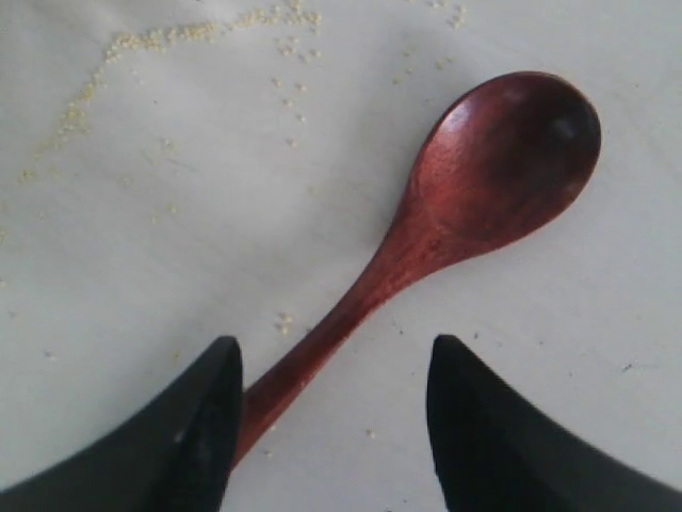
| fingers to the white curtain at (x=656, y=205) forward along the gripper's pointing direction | not in the image |
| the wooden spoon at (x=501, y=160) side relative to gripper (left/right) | right |
